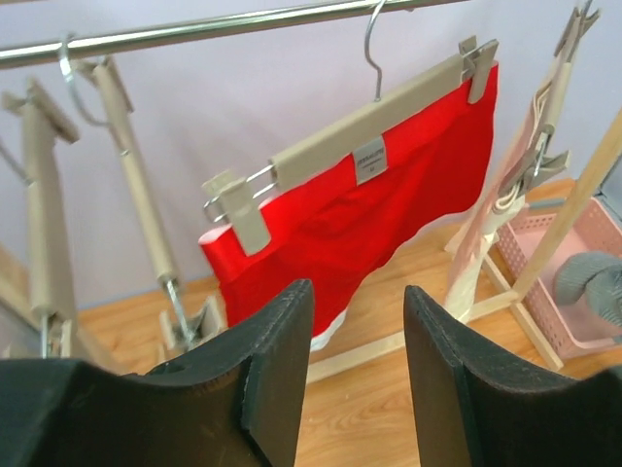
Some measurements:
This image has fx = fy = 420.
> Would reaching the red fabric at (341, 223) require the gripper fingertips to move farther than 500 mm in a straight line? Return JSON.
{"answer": false}
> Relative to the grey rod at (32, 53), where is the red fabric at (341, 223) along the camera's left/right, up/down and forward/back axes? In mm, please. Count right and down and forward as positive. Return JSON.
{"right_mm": 142, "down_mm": 74, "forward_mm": 167}
